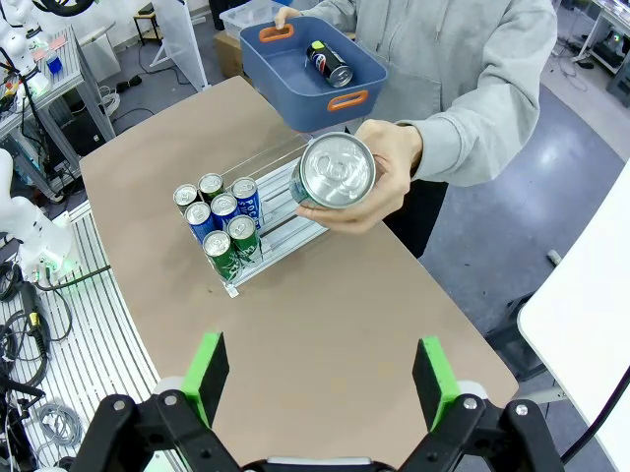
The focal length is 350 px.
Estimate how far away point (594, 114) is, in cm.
236.5
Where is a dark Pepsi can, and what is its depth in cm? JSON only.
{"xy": [223, 206], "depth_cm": 65.7}
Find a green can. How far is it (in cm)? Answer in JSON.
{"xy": [221, 255], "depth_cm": 61.9}
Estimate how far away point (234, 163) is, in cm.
88.9
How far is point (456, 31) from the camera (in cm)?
53.1
